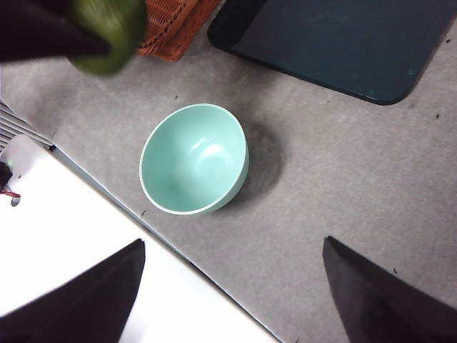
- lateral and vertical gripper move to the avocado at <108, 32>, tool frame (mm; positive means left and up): [70, 79]
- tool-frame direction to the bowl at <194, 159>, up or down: down
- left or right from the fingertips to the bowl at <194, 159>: left
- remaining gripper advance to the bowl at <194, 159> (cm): 25.5
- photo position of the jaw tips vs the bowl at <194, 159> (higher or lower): lower
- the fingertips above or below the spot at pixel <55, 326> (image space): above
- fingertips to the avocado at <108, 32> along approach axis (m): 0.090
